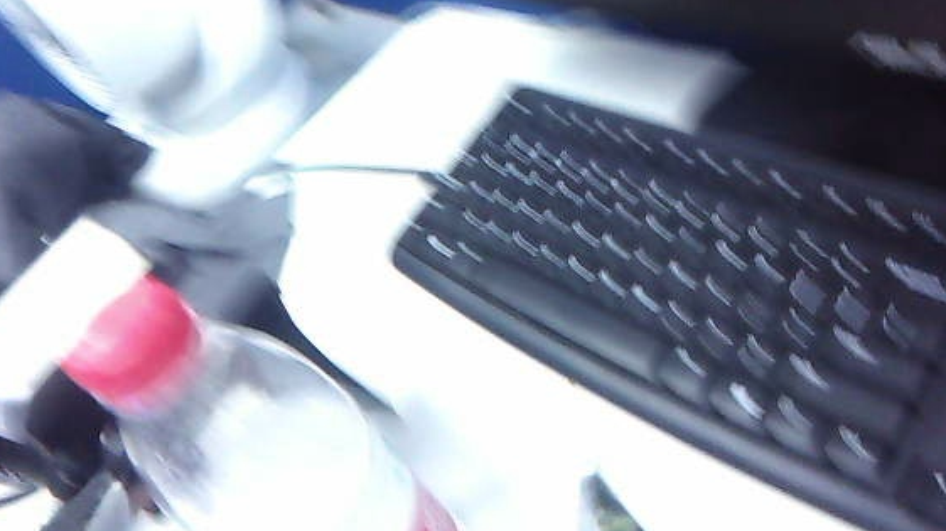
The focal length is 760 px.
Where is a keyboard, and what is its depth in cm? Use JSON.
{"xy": [742, 290], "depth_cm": 35.8}
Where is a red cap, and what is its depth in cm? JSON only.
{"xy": [139, 341], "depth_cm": 20.0}
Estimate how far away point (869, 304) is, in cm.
33.0
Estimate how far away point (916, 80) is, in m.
0.326
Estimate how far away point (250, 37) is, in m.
0.621
